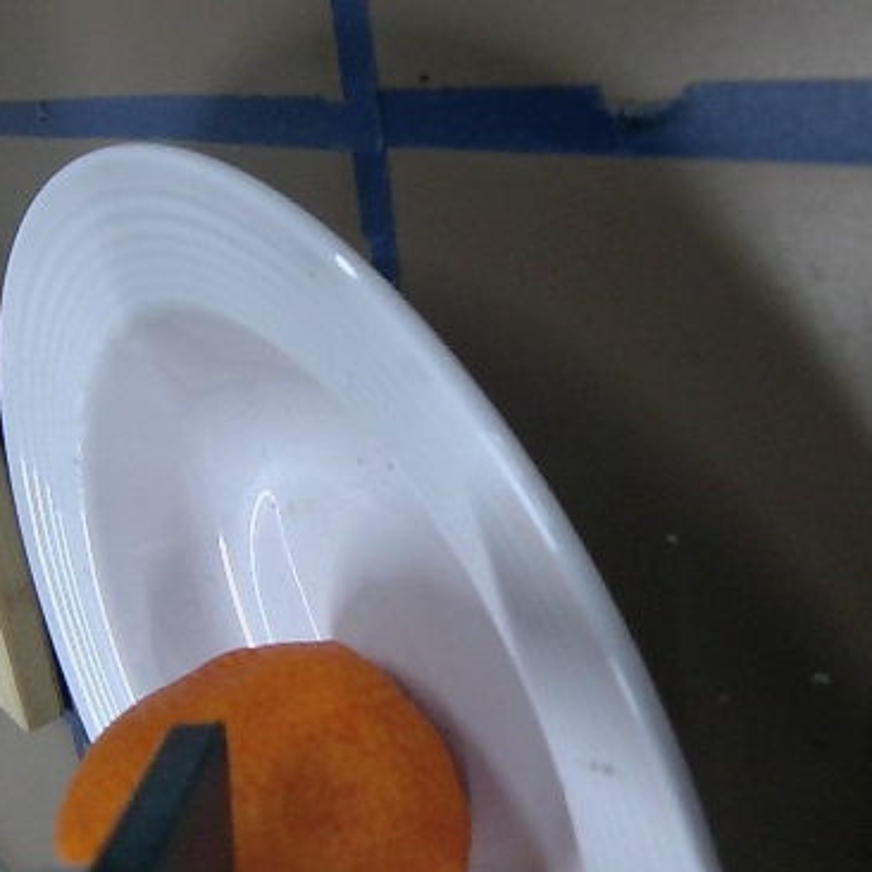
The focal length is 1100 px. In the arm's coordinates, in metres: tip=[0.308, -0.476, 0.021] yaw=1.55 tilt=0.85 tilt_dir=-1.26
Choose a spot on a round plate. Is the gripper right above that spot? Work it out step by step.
Round plate: at (258, 456)
Where the gripper would land: (658, 681)
Error right in the picture ≈ -0.098 m
Error up in the picture ≈ 0.010 m
Picture right, in the arm's axes = (cos(yaw), sin(yaw)) = (cos(1.55), sin(1.55)) = (0.021, 1.000)
Picture up, in the arm's axes = (-sin(yaw), cos(yaw)) = (-1.000, 0.021)
Move = error right * picture right + error up * picture up = -0.098 * (0.021, 1.000) + 0.010 * (-1.000, 0.021) = (-0.012, -0.098) m
New position = tip + move = (0.308, -0.476) + (-0.012, -0.098) = (0.296, -0.574) m
Length of the move = sqrt((-0.012)^2 + (-0.098)^2) = 0.099 m
Lined up (within 0.02 m)? 0.099 >= 0.02, so no
